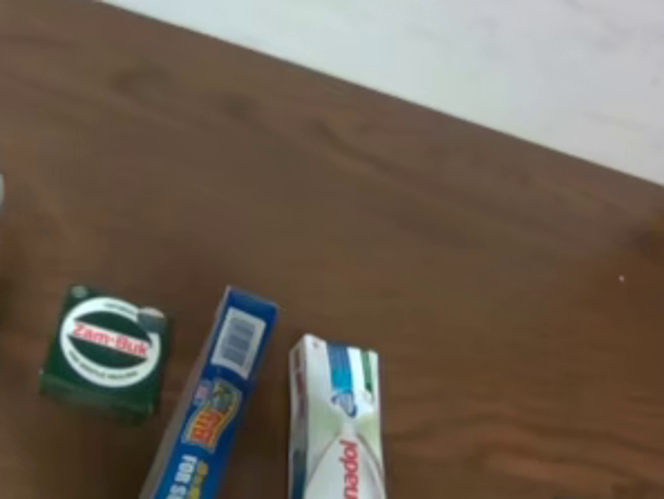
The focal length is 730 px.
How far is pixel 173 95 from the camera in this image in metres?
0.560

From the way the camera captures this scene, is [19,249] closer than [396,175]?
Yes

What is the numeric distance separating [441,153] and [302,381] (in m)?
0.306

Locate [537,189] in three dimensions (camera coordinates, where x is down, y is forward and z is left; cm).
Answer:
(-5.2, 69.5, -17.5)

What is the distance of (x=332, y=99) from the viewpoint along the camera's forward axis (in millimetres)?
645

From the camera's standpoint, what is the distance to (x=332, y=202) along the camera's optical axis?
1.862 feet

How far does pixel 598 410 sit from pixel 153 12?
46.3cm

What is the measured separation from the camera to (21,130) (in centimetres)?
47.1

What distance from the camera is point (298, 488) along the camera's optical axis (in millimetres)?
393

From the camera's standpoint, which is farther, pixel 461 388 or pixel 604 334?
pixel 604 334

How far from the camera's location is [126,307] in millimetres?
399

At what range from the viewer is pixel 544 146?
744 millimetres

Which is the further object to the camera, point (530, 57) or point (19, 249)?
point (530, 57)

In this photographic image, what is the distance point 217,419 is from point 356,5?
422 mm

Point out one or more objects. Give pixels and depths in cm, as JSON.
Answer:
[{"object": "long blue box", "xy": [186, 482], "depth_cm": 27.4}, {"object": "white Panadol box", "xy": [336, 444], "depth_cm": 40.5}, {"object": "small green box", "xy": [108, 350], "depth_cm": 37.7}]

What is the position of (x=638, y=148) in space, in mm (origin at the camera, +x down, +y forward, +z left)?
(-92, 751, -276)

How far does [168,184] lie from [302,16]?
0.206m

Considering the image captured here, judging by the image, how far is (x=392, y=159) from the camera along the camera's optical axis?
631 mm
